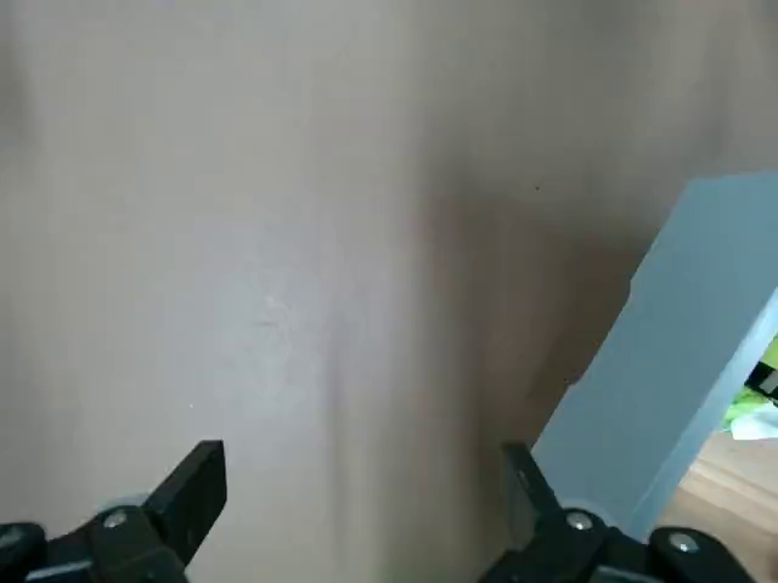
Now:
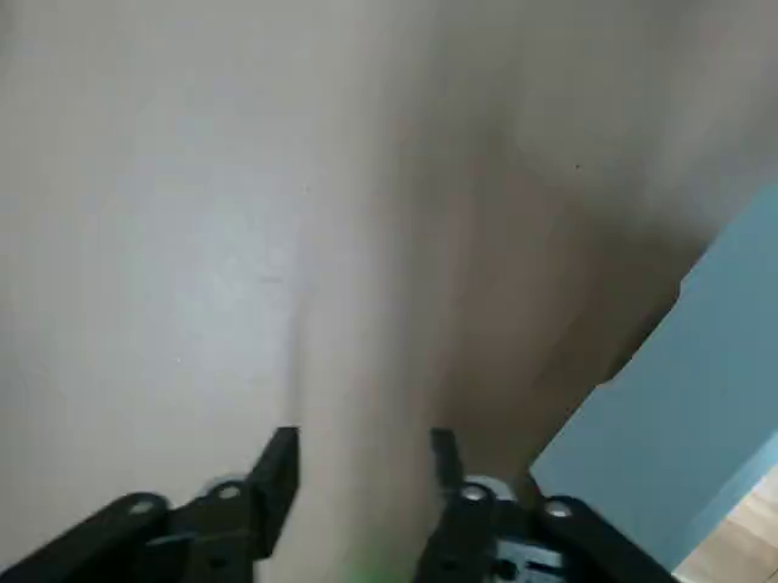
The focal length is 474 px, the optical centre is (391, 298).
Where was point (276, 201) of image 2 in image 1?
[265, 257]
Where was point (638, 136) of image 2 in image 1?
[585, 152]
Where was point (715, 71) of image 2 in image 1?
[644, 84]
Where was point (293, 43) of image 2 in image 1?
[263, 122]
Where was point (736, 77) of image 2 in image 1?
[664, 87]
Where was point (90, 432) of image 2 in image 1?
[123, 491]
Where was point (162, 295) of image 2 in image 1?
[175, 355]
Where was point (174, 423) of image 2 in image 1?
hidden
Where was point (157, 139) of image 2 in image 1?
[158, 219]
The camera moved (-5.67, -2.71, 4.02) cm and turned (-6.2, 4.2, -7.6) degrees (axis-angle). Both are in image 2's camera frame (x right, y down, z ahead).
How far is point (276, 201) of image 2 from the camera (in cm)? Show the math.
In image 1: (265, 257)
Lens distortion: small
Without the rotation = (265, 257) rotated by (6.2, -4.2, 7.6) degrees = (235, 184)
Shift in x = 235 − 276 = -41 px
Pixels from centre = 235 − 391 = -156 px
Depth = (focal length × move right − pixels from centre × move ahead) / shift = (474 × (-5.67) − (-156) × 4.02) / (-41) = (-2687.58 − (-627.12)) / (-41) = -2060.46 / (-41) = 50.3 cm
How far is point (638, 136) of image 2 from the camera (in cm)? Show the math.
In image 1: (585, 152)
Lens distortion: small
Without the rotation = (585, 152) rotated by (6.2, -4.2, 7.6) degrees = (573, 124)
Shift in x = 573 − 638 = -65 px
Pixels from centre = 573 − 391 = 182 px
Depth = (focal length × move right − pixels from centre × move ahead) / shift = (474 × (-5.67) − 182 × 4.02) / (-65) = (-2687.58 − 731.64) / (-65) = -3419.22 / (-65) = 52.6 cm
